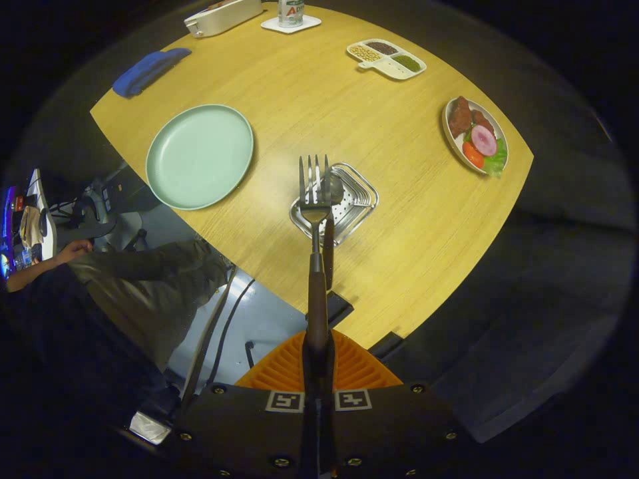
farthest of the surface at (231, 363) and the wooden table at (349, 120): The surface at (231, 363).
more remote of the surface at (219, 111) and the surface at (180, 364): The surface at (180, 364).
3D dist the surface at (195, 198) to the wooden table at (349, 120): 30.3 cm.
farther from lens, the surface at (176, 224) or the pale green plate at (200, 156): The surface at (176, 224).
